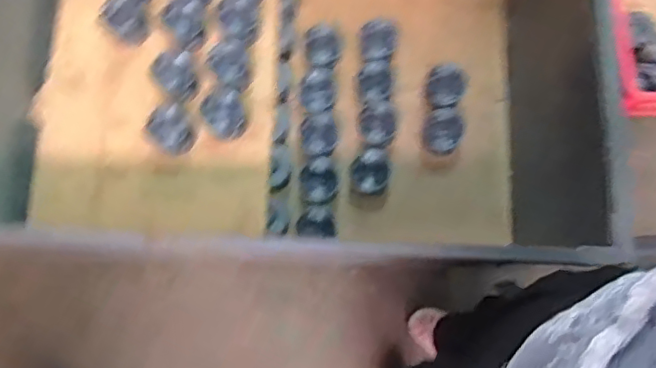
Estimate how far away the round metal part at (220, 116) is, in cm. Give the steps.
Endpoints: (223, 86), (223, 139)
True size ~ 11.0 cm
Size in the image = 139 - 86 = 53 px
Focal length ~ 580 px
Distance = focal length * true size / size in the image = 580 * 11.0 / 53 = 120.4 cm
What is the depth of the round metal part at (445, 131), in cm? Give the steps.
Endpoints: (443, 108), (443, 155)
True size ~ 10.4 cm
Size in the image = 155 - 108 = 47 px
Distance = focal length * true size / size in the image = 580 * 10.4 / 47 = 128.3 cm
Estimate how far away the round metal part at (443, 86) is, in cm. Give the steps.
Endpoints: (445, 63), (445, 107)
True size ~ 9.7 cm
Size in the image = 107 - 63 = 44 px
Distance = focal length * true size / size in the image = 580 * 9.7 / 44 = 127.9 cm
